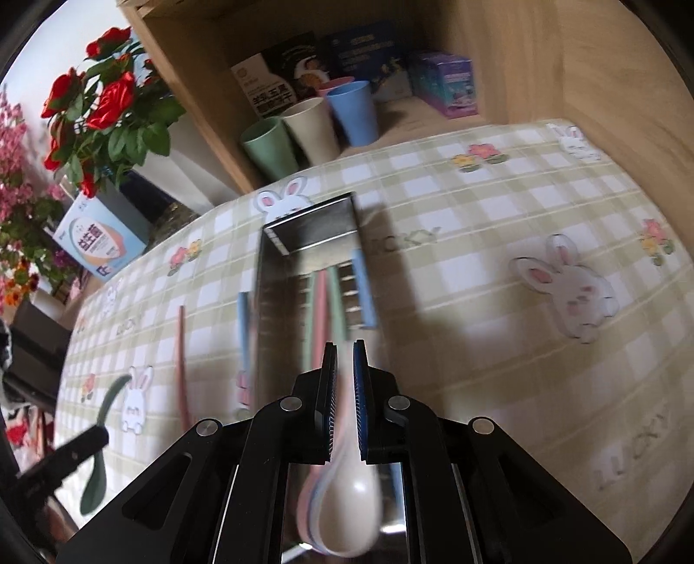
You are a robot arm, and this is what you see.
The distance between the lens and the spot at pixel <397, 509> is 0.110m.
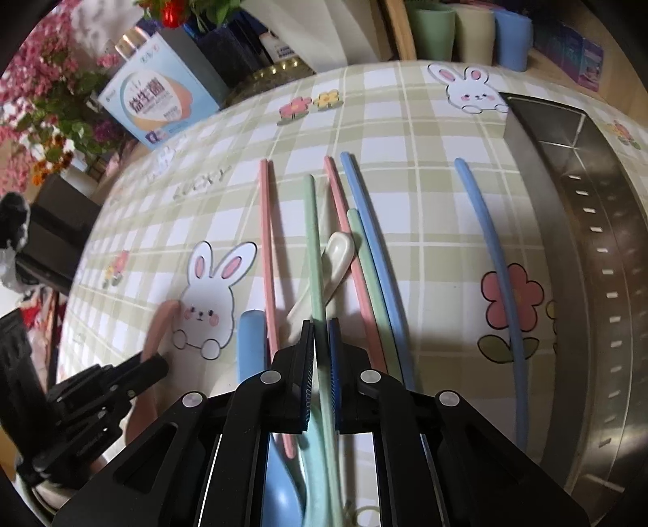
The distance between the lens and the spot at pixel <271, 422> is 0.066m.
